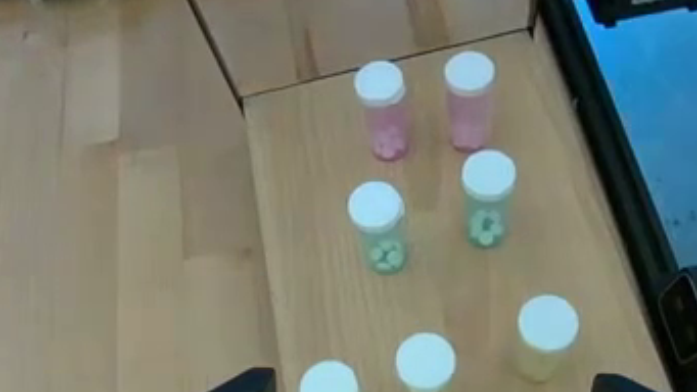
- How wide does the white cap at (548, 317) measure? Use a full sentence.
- The white cap at (548, 317) is approximately 0.026 m in width.
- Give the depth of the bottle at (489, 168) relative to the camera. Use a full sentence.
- From the look of it, the bottle at (489, 168) is 0.329 m from the camera.
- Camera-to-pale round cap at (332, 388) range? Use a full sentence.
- The pale round cap at (332, 388) sits 0.295 m from the camera.
